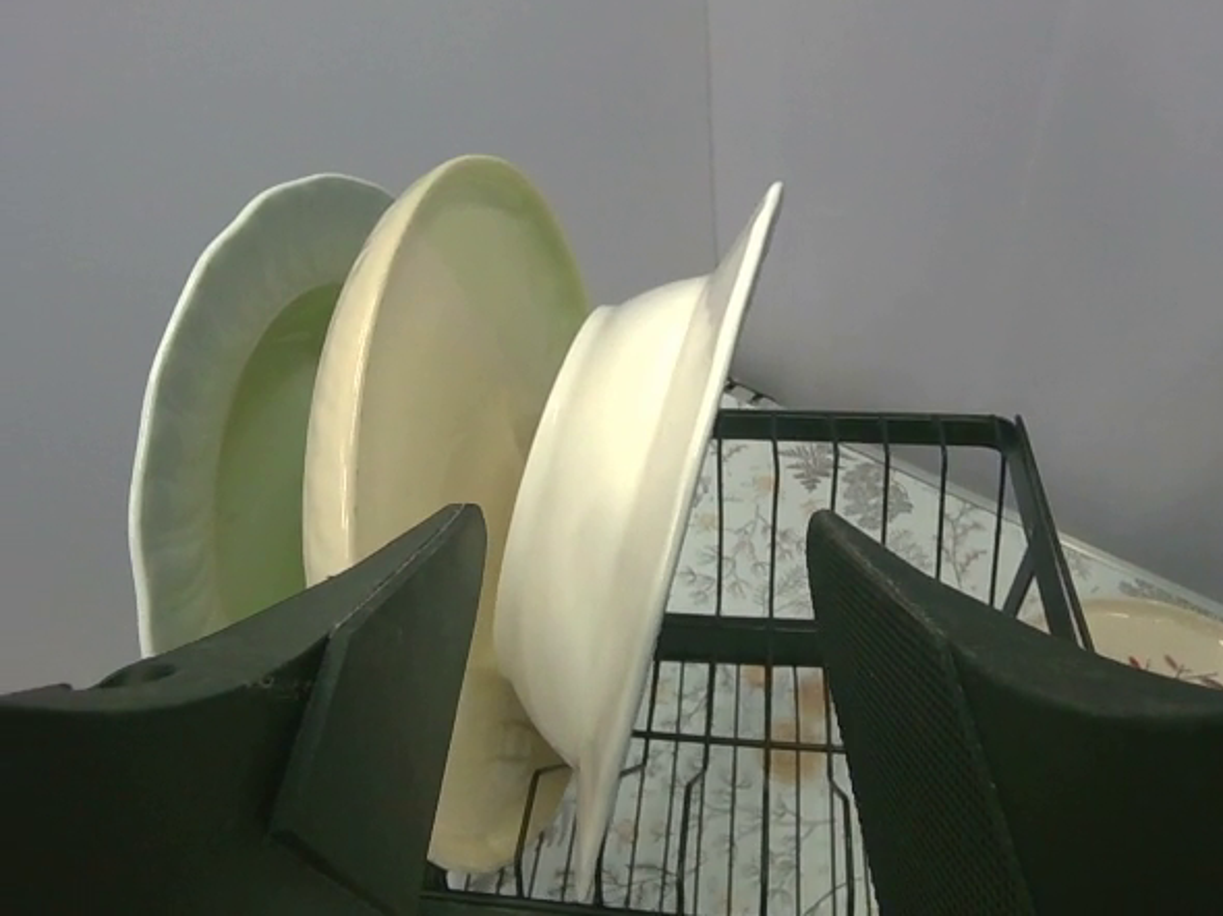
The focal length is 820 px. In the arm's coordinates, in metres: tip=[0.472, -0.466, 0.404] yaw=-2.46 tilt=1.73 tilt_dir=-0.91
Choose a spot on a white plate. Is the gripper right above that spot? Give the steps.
White plate: pixel (463, 305)
Going straight down, the gripper lands at: (642, 544)
Gap right in the picture ≈ -0.050 m
Gap up in the picture ≈ 0.087 m
Picture right, in the arm's axes = (cos(yaw), sin(yaw)) = (cos(-2.46), sin(-2.46)) = (-0.777, -0.630)
Picture up, in the arm's axes = (-sin(yaw), cos(yaw)) = (0.630, -0.777)
Move = gap right · picture right + gap up · picture up = -0.050 · (-0.777, -0.630) + 0.087 · (0.630, -0.777) = (0.094, -0.036) m
New position = tip + move = (0.472, -0.466) + (0.094, -0.036) = (0.566, -0.502) m
Distance to move = √(0.094² + (-0.036)²) = 0.101 m
Lined up (within 0.02 m)? 0.101 ≥ 0.02, so no
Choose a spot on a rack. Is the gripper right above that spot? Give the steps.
Rack: pixel (734, 821)
Going straight down, the gripper lands at: (642, 544)
Gap right in the picture ≈ 0.021 m
Gap up in the picture ≈ 0.101 m (measured parallel to the ground, though from here the point appears below the landing spot)
Picture right, in the arm's axes = (cos(yaw), sin(yaw)) = (cos(-2.46), sin(-2.46)) = (-0.777, -0.630)
Picture up, in the arm's axes = (-sin(yaw), cos(yaw)) = (0.630, -0.777)
Move = gap right · picture right + gap up · picture up = 0.021 · (-0.777, -0.630) + 0.101 · (0.630, -0.777) = (0.047, -0.092) m
New position = tip + move = (0.472, -0.466) + (0.047, -0.092) = (0.519, -0.558) m
Distance to move = √(0.047² + (-0.092)²) = 0.103 m
Lined up (within 0.02 m)? 0.103 ≥ 0.02, so no
